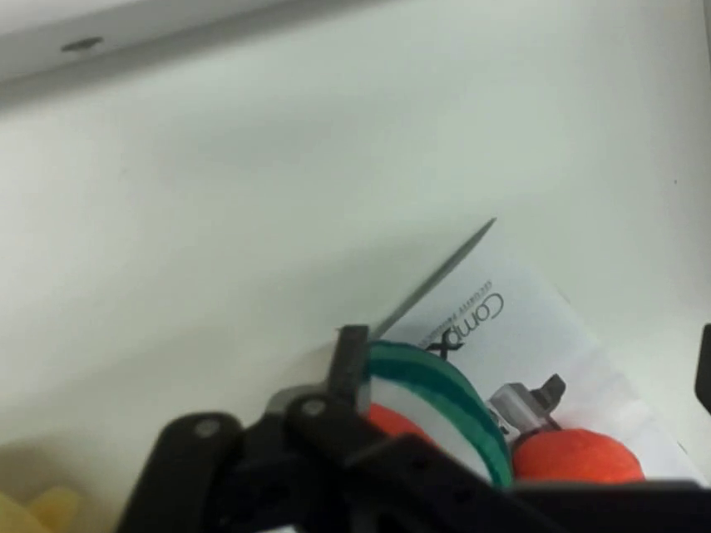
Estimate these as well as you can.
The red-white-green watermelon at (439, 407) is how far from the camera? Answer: 208 millimeters.
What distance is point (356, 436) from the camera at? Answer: 105 millimeters.
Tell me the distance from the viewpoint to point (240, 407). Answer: 228 millimeters.
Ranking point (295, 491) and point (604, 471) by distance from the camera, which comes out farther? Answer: Point (604, 471).
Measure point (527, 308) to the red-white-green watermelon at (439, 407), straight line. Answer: 67 millimeters.
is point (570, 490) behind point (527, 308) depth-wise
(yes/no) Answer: No.
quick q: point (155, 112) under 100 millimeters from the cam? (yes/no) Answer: No.
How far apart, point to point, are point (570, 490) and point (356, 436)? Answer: 36 millimeters.
